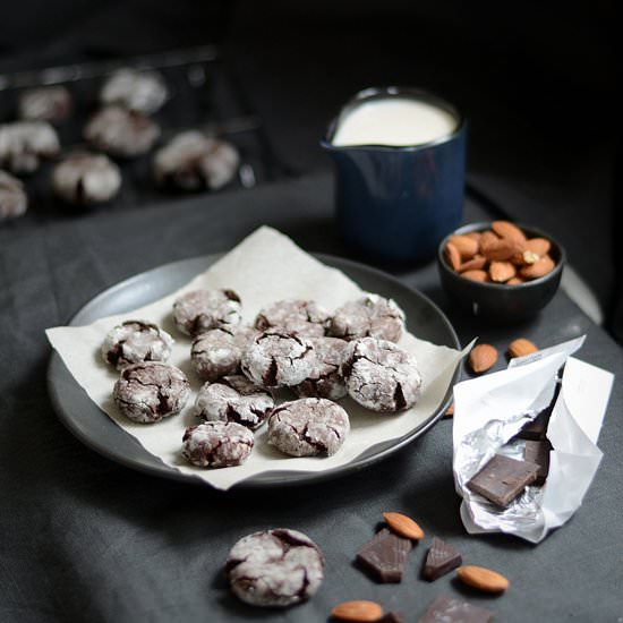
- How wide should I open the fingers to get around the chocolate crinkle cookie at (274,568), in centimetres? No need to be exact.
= 4
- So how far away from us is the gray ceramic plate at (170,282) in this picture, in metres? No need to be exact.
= 0.84
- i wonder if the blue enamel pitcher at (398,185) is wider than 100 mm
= No.
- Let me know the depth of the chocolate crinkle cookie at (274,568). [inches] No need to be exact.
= 26
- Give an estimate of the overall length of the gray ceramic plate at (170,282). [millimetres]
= 220
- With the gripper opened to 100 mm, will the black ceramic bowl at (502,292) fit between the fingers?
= Yes.
